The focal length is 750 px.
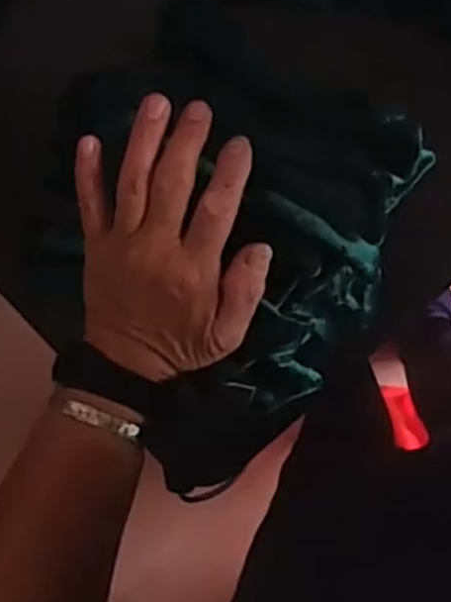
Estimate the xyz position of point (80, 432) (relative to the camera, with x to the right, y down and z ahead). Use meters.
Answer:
(-0.079, 0.072, 0.431)

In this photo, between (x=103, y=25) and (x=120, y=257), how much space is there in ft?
0.725

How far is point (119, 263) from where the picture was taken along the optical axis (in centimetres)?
40.6

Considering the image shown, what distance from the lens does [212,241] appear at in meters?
0.395

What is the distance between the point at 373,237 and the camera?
429 mm

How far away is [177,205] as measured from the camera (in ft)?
1.290

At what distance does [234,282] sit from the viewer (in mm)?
406

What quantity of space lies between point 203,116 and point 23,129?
168mm

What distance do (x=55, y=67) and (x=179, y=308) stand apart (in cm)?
22.2

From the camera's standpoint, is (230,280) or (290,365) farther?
(290,365)

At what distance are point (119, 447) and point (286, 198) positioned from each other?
16.9 cm

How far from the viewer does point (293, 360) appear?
18.75 inches

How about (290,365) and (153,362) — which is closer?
(153,362)

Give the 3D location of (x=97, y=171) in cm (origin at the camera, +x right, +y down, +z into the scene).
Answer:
(-6.8, -7.0, 40.4)

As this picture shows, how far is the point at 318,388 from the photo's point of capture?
48.3 centimetres

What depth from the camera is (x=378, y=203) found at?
429 mm

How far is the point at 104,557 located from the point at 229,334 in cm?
13.4

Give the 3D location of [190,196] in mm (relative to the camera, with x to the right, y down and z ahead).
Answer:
(-18, -56, 394)

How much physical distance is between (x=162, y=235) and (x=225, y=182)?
1.69 inches

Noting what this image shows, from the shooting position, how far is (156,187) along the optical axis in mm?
394

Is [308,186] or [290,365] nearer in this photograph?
[308,186]
